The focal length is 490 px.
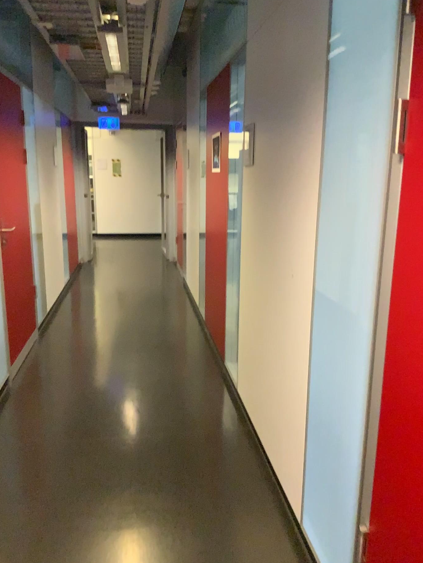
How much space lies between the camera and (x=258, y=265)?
2.62m

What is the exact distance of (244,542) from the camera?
1.96 m

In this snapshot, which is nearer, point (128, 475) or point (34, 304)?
point (128, 475)

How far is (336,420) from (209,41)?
306 cm

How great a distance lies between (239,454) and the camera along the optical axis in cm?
255

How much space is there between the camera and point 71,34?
3.30 m

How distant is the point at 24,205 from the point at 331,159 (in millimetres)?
2573

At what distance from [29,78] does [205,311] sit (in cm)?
256

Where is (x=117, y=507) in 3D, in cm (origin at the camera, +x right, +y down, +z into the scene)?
(-41, 98, 215)

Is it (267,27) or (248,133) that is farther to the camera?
(248,133)

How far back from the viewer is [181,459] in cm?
251

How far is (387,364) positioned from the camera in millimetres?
1252

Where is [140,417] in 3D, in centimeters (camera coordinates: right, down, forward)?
(-42, 81, 292)

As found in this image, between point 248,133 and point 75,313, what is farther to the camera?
point 75,313

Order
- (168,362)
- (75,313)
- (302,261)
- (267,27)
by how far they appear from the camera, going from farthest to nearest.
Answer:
(75,313) > (168,362) > (267,27) > (302,261)

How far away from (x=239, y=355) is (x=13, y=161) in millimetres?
2023

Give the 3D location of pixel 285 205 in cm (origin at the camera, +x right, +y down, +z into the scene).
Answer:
(31, -32, 206)

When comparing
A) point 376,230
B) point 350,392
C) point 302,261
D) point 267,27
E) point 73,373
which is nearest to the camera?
point 376,230

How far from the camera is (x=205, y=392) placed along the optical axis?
327 cm

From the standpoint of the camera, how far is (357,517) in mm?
1414

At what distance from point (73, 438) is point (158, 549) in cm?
95

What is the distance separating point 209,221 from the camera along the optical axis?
12.6 ft

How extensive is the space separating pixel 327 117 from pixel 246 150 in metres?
1.12
